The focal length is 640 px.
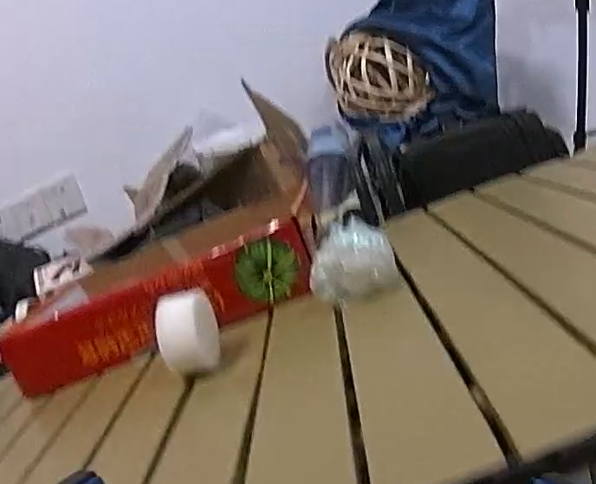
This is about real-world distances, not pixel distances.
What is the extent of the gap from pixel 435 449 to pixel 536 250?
0.241 metres

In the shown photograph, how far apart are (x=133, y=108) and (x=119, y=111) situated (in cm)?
3.1

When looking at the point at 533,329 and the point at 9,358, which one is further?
the point at 9,358

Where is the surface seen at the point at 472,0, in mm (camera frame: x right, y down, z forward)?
(306, -442, 1076)

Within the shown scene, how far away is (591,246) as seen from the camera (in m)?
0.406

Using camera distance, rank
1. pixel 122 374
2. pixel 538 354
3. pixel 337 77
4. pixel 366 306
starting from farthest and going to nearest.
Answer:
pixel 337 77 > pixel 122 374 > pixel 366 306 > pixel 538 354

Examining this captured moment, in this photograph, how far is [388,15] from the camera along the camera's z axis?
114.4 centimetres

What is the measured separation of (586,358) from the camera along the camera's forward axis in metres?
0.270

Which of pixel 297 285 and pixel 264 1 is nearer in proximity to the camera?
pixel 297 285

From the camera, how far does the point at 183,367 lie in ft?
1.541

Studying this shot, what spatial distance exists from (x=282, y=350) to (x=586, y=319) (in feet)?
0.720

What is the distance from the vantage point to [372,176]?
77.5cm

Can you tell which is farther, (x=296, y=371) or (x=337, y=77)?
(x=337, y=77)

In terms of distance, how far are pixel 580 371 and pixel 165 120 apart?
3.921 ft

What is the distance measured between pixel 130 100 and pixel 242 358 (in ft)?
3.263

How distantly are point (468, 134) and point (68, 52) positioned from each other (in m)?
0.883

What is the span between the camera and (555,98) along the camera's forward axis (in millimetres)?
1318

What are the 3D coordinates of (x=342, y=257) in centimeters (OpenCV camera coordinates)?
(3.3, 1.2, 48.4)

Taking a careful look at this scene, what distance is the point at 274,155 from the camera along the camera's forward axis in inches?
38.08

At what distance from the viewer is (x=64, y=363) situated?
1.967 ft

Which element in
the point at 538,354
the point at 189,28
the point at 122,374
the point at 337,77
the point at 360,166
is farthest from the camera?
the point at 189,28

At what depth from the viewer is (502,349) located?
0.317 meters

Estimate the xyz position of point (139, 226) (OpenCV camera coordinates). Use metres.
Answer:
(-0.229, -0.025, 0.917)
